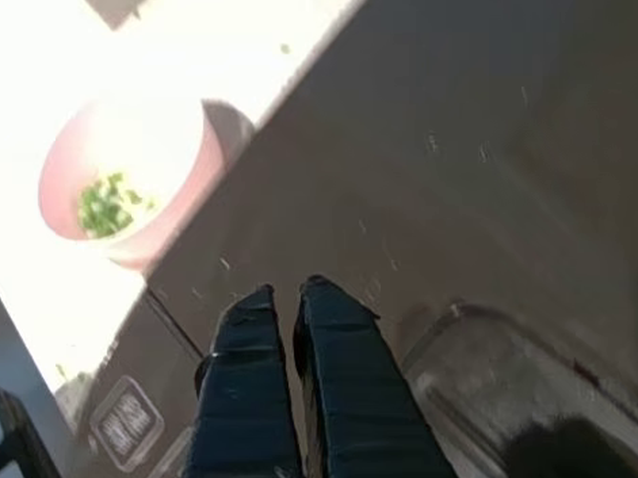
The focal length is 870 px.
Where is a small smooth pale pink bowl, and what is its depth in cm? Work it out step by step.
Pixel: (141, 134)
Edges: (80, 243), (176, 99)
Apparent span = sqrt((176 - 80)^2 + (243 - 99)^2) = 173 px
Real span ≈ 10.9 cm
Depth = focal length * real span / apparent span = 870 * 10.9 / 173 = 54.8 cm
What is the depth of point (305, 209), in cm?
20.9
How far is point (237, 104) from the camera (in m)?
0.52
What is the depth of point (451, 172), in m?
0.19
